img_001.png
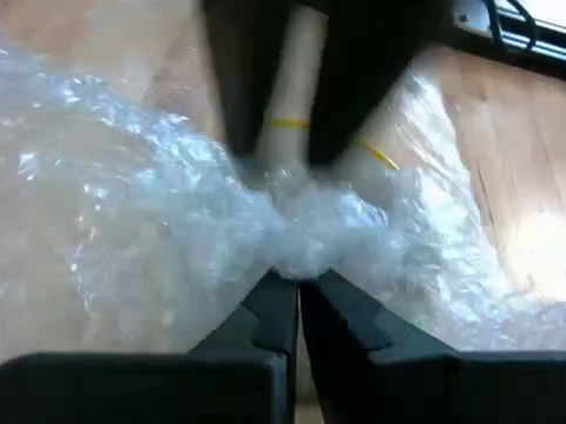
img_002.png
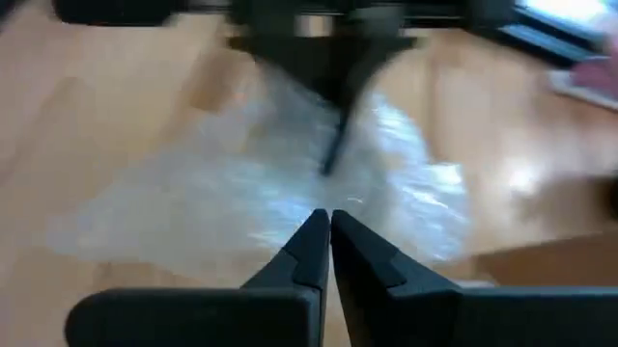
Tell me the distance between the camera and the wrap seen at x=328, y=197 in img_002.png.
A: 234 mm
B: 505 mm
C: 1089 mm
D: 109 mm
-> A: 234 mm
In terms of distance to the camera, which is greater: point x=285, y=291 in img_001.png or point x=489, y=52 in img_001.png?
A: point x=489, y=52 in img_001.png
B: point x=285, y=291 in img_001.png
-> A: point x=489, y=52 in img_001.png
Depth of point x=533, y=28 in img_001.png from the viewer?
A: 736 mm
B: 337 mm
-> B: 337 mm
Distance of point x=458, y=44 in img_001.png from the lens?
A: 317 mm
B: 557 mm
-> A: 317 mm
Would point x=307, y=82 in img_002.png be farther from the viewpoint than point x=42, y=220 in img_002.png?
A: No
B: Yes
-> A: No
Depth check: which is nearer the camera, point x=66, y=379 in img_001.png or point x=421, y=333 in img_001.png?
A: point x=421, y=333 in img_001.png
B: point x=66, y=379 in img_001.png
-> B: point x=66, y=379 in img_001.png
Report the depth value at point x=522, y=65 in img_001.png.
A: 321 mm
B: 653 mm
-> A: 321 mm
